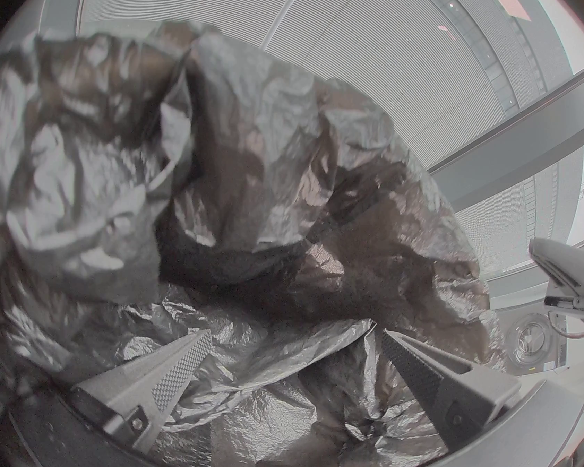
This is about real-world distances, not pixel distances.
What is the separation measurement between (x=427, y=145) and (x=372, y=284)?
0.677 m

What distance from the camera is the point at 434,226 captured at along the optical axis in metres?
0.090

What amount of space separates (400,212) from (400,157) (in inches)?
1.18

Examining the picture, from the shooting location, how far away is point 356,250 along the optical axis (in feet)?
0.369

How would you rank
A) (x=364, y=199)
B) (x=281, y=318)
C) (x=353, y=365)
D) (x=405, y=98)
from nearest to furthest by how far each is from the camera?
(x=364, y=199) → (x=353, y=365) → (x=281, y=318) → (x=405, y=98)

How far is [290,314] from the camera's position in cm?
15.1

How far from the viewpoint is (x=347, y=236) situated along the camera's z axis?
11.1cm

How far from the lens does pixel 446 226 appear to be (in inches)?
3.50

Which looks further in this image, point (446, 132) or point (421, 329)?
point (446, 132)

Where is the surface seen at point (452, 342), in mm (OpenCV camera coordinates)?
(101, 67, 77)

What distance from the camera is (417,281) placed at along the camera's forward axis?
0.104 meters

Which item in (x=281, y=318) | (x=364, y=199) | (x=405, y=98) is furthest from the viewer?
(x=405, y=98)

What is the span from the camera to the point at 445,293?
9.0 centimetres

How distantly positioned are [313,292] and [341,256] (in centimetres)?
4.0

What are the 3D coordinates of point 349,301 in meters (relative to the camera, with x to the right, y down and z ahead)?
(0.042, 0.049, 0.123)

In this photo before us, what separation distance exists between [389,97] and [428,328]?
62.5cm

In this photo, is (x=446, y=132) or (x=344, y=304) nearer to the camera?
(x=344, y=304)

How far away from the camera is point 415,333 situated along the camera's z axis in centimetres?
9.7

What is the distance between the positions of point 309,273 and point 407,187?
0.287 ft

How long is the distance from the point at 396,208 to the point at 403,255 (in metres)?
0.039

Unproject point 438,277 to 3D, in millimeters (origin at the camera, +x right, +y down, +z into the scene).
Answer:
(95, 27, 94)

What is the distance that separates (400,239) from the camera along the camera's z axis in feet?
0.342

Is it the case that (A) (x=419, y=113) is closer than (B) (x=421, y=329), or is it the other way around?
(B) (x=421, y=329)
